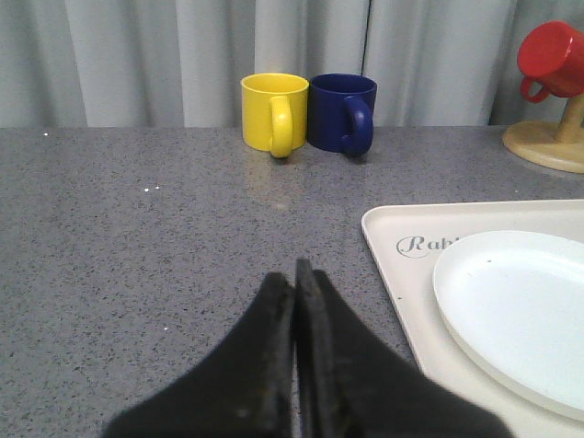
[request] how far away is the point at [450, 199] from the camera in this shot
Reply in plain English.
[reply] Measured from the camera, the point at [450, 199] is 499 millimetres away.
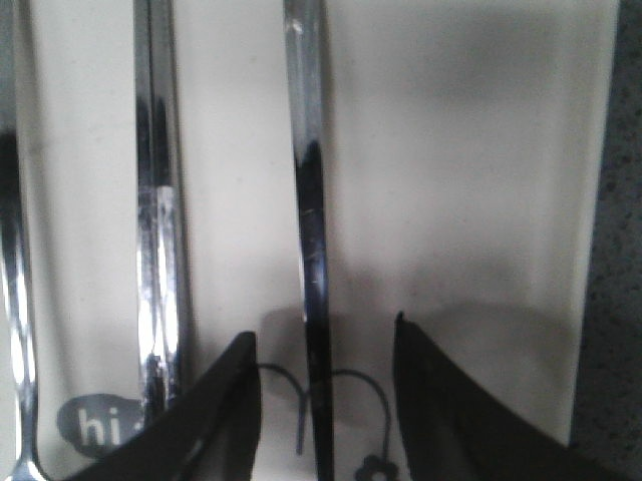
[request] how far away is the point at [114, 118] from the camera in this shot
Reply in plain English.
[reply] Measured from the camera, the point at [114, 118] is 131 millimetres away.
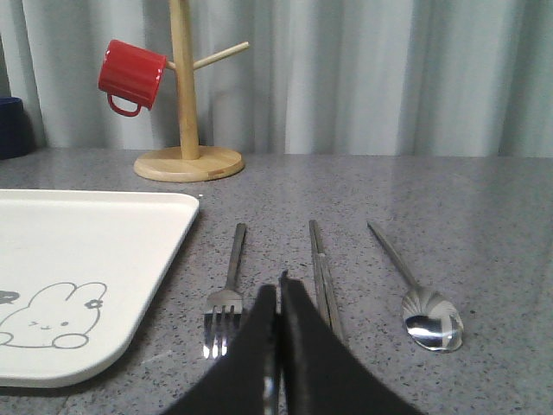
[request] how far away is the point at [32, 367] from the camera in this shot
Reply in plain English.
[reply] Measured from the camera, the point at [32, 367] is 235 millimetres away.
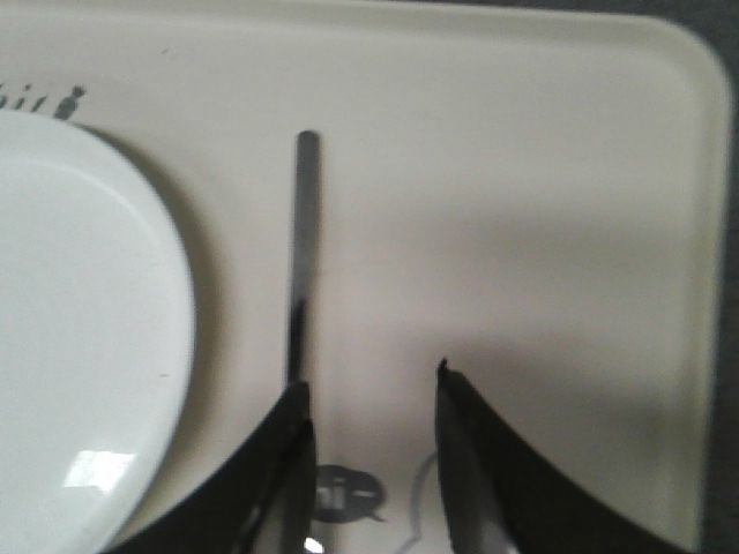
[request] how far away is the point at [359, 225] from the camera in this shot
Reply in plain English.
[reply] Measured from the camera, the point at [359, 225] is 215 millimetres away.
